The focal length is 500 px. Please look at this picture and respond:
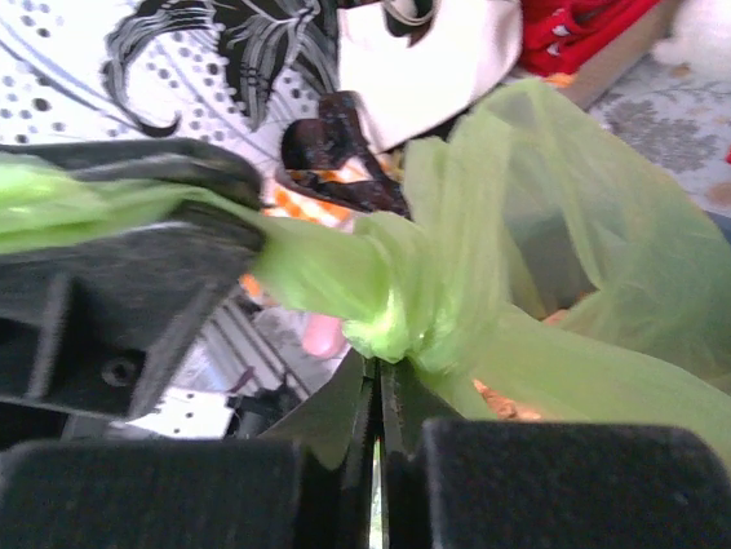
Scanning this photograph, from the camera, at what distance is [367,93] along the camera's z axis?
71.4 centimetres

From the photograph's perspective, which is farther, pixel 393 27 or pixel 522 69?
pixel 393 27

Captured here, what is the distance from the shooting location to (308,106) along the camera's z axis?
790 mm

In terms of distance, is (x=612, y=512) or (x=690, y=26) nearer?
(x=612, y=512)

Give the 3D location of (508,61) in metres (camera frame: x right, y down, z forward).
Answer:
(0.162, -0.241, 0.568)

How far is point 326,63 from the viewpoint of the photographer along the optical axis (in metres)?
0.775

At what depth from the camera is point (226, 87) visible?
70.2cm

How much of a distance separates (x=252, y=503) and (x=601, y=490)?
0.073 feet

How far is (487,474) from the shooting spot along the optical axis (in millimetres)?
32

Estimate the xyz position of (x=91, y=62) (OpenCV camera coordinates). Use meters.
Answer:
(-0.322, -0.249, 0.595)

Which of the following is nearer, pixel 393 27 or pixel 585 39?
pixel 585 39

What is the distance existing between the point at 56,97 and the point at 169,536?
69.5cm

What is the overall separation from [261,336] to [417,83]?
16.13 inches

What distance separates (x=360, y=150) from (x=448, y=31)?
189mm

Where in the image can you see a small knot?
(393, 321)

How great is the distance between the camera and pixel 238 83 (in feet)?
2.329

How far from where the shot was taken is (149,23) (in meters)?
0.612

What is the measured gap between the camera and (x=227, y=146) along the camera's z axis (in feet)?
2.434
